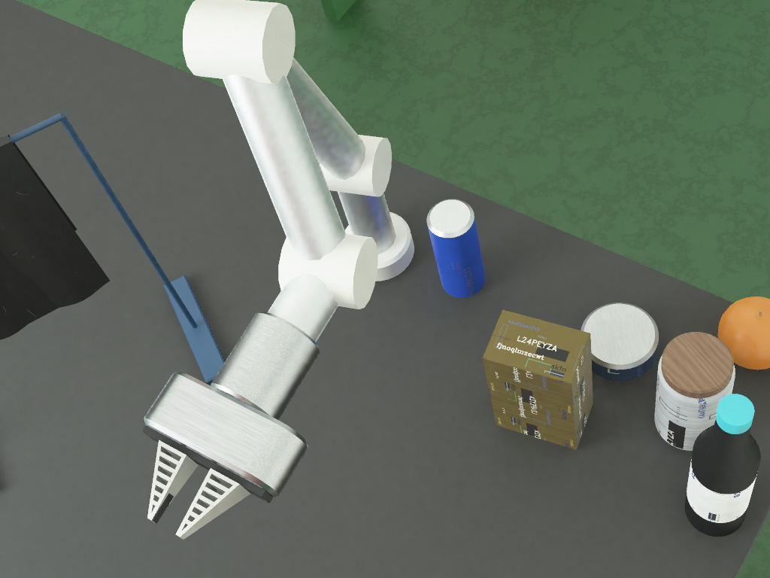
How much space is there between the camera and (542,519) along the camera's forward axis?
1147 mm

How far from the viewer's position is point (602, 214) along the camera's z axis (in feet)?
6.768

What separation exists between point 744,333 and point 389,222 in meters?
0.419

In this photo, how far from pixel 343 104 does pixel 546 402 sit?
134.2cm

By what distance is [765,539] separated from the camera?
169.1 centimetres

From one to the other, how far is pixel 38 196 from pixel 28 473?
38.3cm

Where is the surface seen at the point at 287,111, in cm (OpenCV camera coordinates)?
(-8.2, -14.8, 91.9)

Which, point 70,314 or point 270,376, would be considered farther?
point 70,314

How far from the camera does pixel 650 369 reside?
1.216 meters

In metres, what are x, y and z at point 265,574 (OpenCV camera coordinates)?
(-0.128, 0.304, 1.168)

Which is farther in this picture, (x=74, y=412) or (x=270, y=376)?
(x=74, y=412)

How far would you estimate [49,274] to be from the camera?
1147 millimetres

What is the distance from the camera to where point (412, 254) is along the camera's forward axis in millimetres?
1343

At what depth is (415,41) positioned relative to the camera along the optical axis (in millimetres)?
2388

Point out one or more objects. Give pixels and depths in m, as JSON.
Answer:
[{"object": "bottle", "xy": [723, 470], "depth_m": 0.981}, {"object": "box", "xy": [540, 378], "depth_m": 1.068}]

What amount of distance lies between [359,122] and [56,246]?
1.240m

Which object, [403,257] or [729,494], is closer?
[729,494]

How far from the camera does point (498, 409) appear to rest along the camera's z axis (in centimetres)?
117.4
